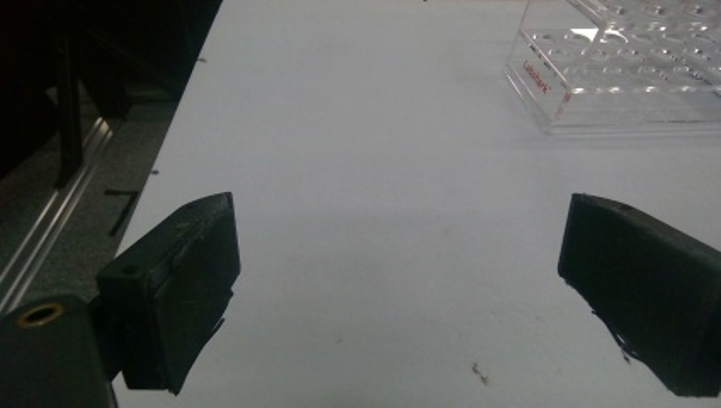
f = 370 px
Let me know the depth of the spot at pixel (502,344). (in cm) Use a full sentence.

The spot at pixel (502,344) has a depth from the camera of 14.8 cm.

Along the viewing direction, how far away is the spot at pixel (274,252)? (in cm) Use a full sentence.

In camera coordinates, the spot at pixel (274,252) has a depth of 17.2 cm.

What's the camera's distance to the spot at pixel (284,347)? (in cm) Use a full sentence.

The spot at pixel (284,347) is at a depth of 14.3 cm.

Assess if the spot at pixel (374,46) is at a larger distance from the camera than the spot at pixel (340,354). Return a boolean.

True

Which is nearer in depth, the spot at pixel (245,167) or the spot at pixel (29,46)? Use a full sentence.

Looking at the spot at pixel (245,167) and the spot at pixel (29,46), the camera sits closer to the spot at pixel (245,167).

